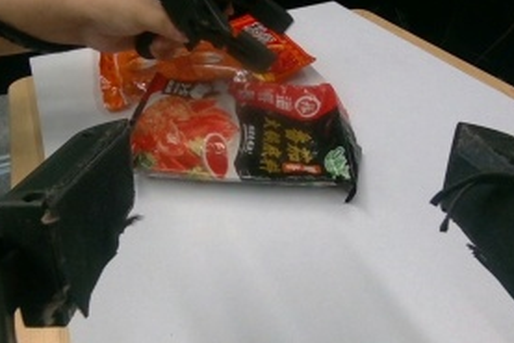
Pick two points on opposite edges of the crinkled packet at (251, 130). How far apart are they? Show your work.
Actual size ≈ 21.3 cm
Edges: (134, 115), (356, 145)
Size in pixels = √((356 − 134)² + (145 − 115)²) = 224 px
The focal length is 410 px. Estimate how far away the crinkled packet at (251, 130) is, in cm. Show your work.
Distance from the camera = focal length × actual size ÷ size in pixels = 410 × 21.3 ÷ 224 = 39.0 cm
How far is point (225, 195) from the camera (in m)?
0.348
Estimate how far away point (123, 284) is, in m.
0.280
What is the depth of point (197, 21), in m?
0.317
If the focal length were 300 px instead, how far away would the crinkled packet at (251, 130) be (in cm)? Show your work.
Distance from the camera = focal length × actual size ÷ size in pixels = 300 × 21.3 ÷ 224 = 28.5 cm
